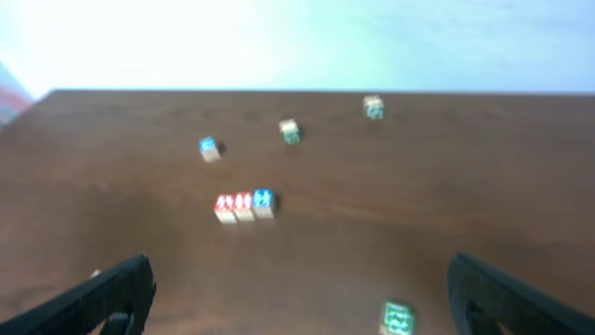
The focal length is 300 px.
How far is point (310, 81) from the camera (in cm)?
73.4
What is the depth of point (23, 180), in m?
0.646
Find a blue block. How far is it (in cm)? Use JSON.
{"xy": [207, 144], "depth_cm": 59.2}
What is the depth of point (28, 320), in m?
0.060
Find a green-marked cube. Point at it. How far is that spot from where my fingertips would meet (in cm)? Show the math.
Where the fingertips would meet: at (294, 277), depth: about 9.5 cm
Green-marked cube: at (393, 312), depth: about 34.3 cm
Forward = object depth - fingertip depth = 34.3 - 9.5 = 24.8 cm
Right of the fingertips: about 11.3 cm
Down from the fingertips: about 13.2 cm
Distance = sqrt(forward^2 + right^2 + down^2) = sqrt(24.8^2 + 11.3^2 + 13.2^2) = 30.3 cm
